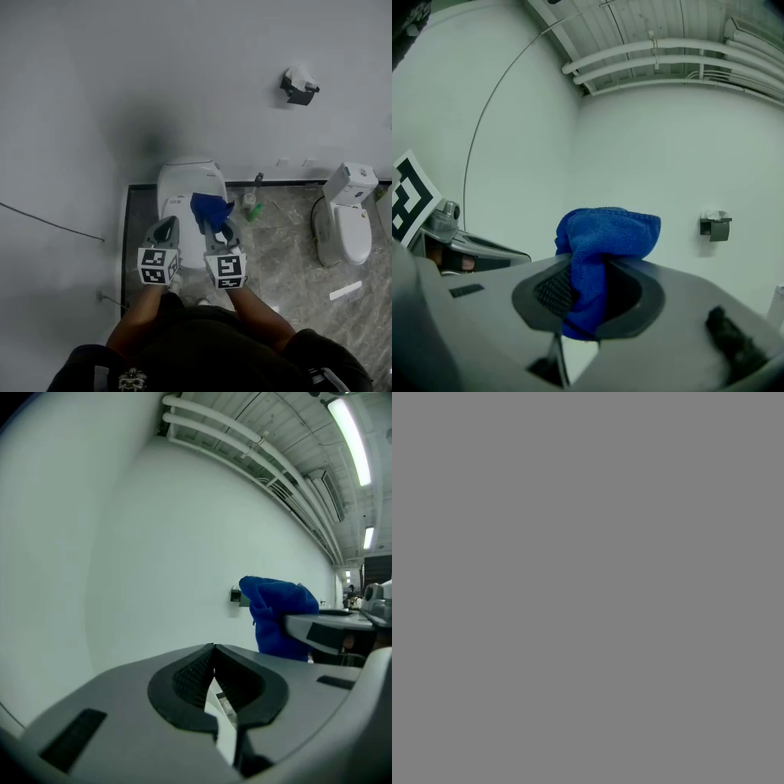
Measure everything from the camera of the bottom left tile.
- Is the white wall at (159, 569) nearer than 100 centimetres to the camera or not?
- yes
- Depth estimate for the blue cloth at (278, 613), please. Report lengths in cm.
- ~10.7 centimetres
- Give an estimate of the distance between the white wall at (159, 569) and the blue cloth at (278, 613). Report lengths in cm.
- ~74.1 centimetres
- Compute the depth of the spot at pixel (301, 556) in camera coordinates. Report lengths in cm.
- ~147.8 centimetres
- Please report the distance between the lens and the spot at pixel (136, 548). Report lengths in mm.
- ~698 millimetres
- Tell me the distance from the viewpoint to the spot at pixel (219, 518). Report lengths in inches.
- ~35.7 inches
